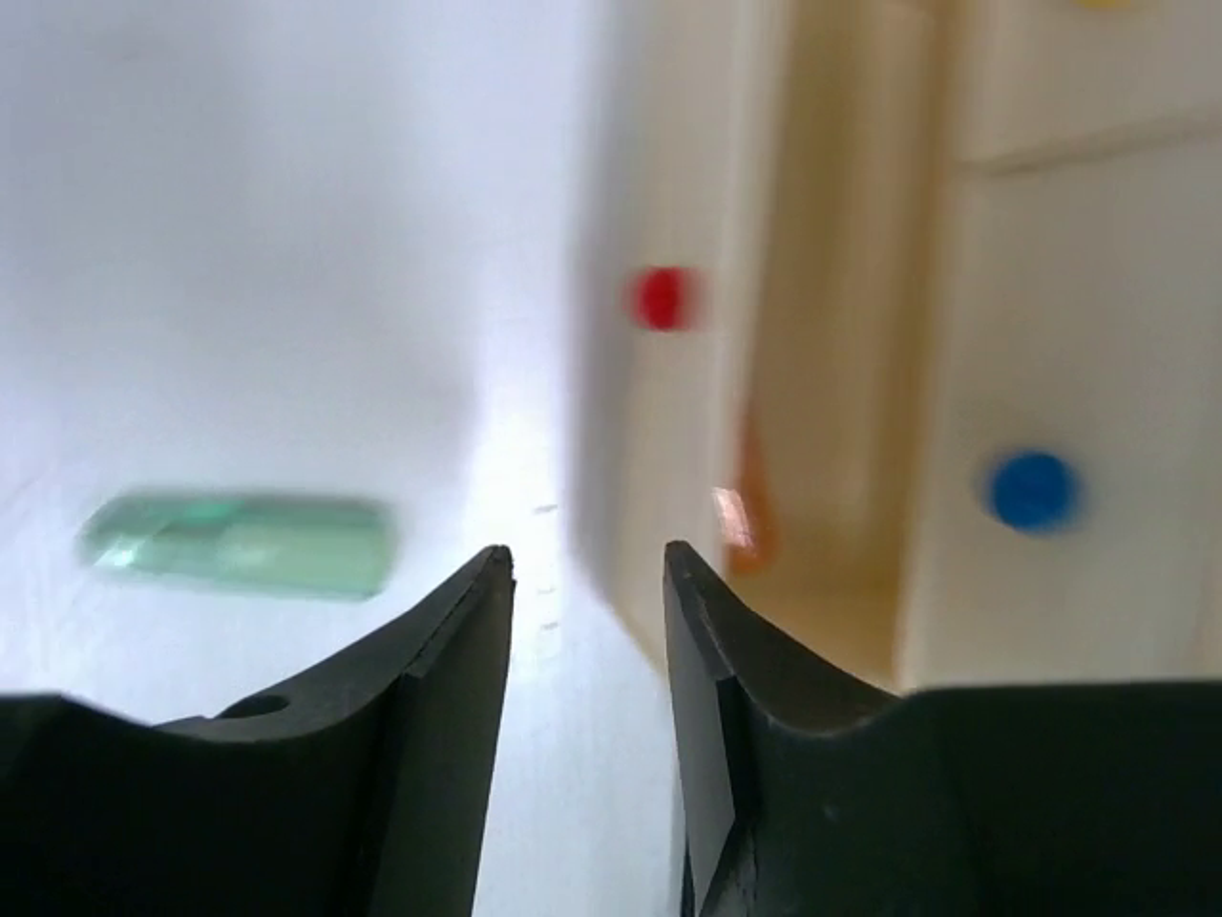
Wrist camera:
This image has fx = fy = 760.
Estimate the width of the green tube: is it below 5cm? True or false?
=> True
To get the red knob over to the green tube, would it have to go right or left in the image?
=> Left
To head to the red knob, should the green tube move down or up in the image?
=> Up
